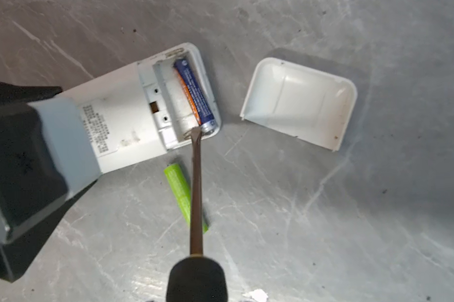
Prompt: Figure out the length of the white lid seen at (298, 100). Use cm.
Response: 5.7 centimeters

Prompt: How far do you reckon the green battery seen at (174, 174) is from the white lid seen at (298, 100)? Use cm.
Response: 8.2 centimeters

